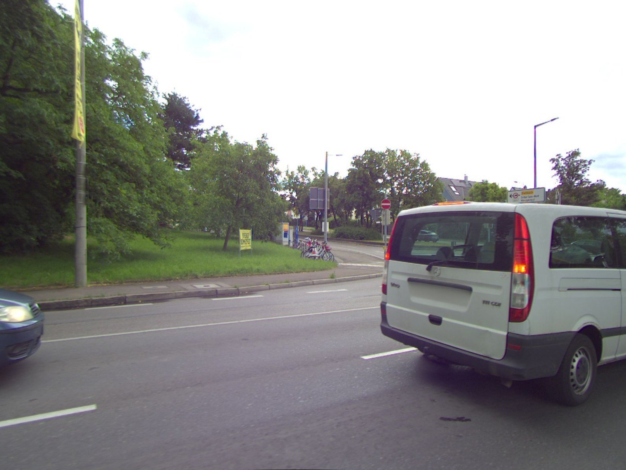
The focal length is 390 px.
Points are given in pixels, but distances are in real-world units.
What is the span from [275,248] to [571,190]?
1764 inches

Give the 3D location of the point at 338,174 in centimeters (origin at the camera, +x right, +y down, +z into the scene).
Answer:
(405, -921, 6166)

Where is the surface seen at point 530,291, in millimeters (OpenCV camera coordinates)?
(1821, 454, 3296)

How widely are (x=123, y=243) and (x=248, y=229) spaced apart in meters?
9.02

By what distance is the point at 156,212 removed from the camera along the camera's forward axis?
16397 mm

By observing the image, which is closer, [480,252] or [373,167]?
[480,252]

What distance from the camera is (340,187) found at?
5607 centimetres

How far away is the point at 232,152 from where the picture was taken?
25.2 metres

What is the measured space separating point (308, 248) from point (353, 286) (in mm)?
8925

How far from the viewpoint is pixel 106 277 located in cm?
1169

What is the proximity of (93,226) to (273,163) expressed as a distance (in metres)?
15.9

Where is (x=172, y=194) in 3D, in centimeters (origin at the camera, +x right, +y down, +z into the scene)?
(-712, -195, 1922)

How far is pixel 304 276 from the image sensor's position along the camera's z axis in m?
13.8

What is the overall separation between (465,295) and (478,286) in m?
0.19

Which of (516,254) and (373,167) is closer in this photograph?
(516,254)

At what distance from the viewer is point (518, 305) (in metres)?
3.25

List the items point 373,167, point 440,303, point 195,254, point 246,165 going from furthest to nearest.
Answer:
point 373,167
point 246,165
point 195,254
point 440,303

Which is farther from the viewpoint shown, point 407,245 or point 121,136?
point 121,136

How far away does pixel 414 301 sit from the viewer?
4.12 meters

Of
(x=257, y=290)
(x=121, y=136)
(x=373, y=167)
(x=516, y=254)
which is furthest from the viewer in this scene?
(x=373, y=167)

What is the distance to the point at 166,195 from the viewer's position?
1776cm

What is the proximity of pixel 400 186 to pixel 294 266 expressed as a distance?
3687 cm

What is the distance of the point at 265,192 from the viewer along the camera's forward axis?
83.9ft
